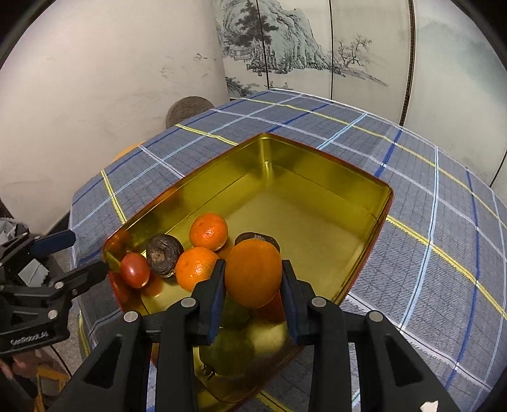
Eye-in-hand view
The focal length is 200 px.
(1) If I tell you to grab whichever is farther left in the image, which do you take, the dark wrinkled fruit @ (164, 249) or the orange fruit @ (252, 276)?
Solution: the dark wrinkled fruit
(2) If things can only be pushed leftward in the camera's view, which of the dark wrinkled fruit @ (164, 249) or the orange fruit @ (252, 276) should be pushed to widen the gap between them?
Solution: the dark wrinkled fruit
